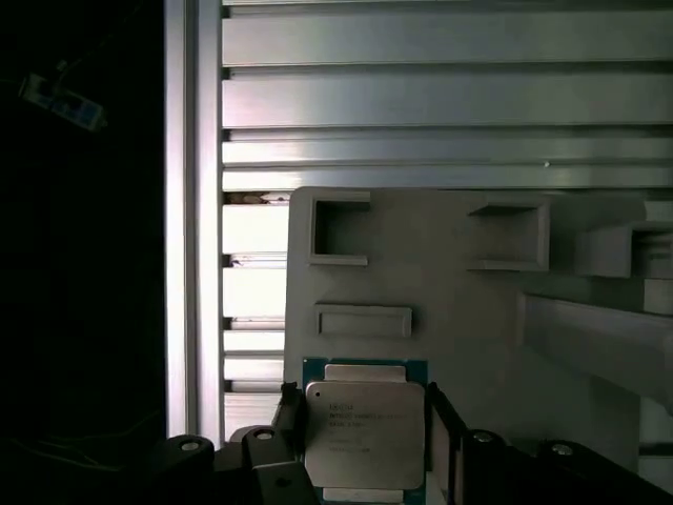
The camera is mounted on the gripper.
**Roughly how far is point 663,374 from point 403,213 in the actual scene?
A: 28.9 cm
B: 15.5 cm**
B

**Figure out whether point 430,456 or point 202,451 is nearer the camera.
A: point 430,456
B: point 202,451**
B

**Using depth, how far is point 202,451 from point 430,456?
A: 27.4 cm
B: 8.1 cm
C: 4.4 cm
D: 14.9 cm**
B

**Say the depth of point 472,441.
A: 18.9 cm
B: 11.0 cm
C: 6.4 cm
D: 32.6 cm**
B

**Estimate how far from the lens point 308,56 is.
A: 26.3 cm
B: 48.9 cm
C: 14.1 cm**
A

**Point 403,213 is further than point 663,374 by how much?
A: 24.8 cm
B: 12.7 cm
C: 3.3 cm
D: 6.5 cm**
B

